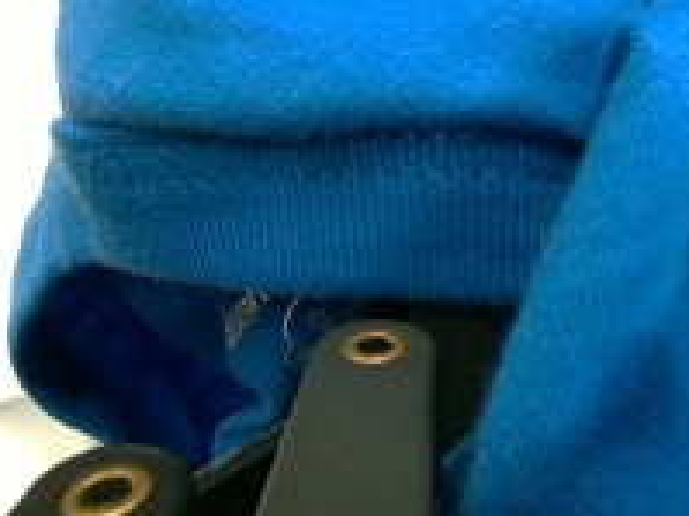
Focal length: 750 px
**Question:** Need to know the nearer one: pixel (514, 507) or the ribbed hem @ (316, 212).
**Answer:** Going with pixel (514, 507).

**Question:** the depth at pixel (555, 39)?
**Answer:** 8.2cm.

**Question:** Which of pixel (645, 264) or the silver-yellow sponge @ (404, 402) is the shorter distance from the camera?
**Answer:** The camera can't see the silver-yellow sponge from here.

